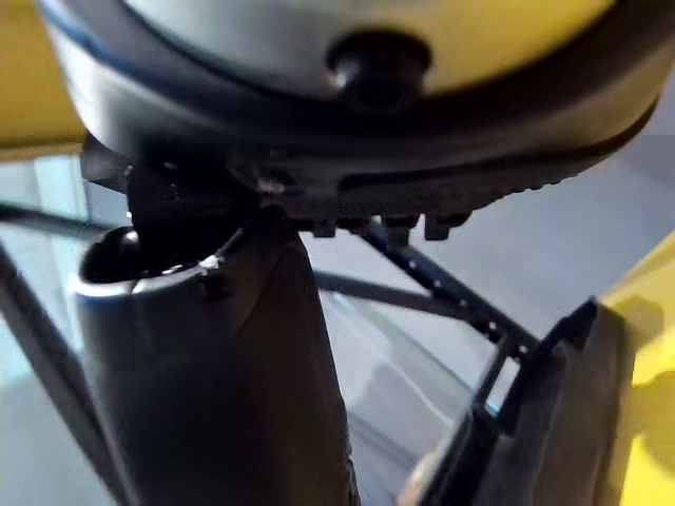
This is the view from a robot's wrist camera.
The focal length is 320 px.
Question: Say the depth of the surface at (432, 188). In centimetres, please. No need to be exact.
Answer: 7

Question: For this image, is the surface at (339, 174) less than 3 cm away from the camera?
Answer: No.

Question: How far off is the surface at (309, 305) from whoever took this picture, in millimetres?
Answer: 68

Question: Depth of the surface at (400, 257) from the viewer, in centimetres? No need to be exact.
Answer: 52

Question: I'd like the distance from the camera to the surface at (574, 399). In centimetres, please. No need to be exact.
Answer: 20

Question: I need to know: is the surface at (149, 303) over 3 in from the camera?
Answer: No.

